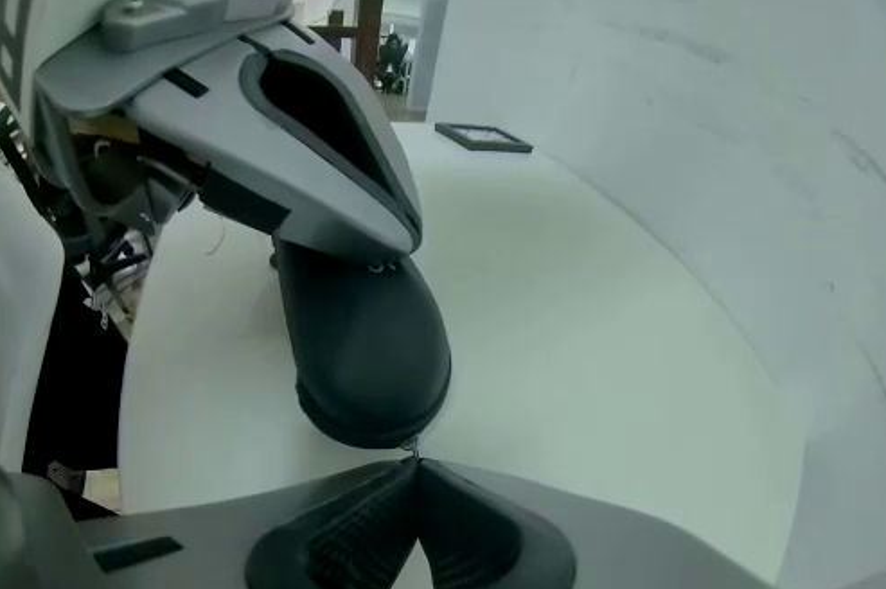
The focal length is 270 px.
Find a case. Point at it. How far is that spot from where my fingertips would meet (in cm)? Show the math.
Where the fingertips would meet: at (407, 456), depth ≈ 10.7 cm
Case: at (372, 352), depth ≈ 9.7 cm
Forward = object depth - fingertip depth = 9.7 - 10.7 = -1.0 cm
Right of the fingertips ≈ -1.1 cm
Down from the fingertips ≈ -4.4 cm
Straight-line distance = √(forward² + right² + down²) = √((-1.0)² + (-1.1)² + (-4.4)²) = 4.6 cm
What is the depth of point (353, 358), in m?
0.096
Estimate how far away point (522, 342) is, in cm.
17.4
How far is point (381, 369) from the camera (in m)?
0.097
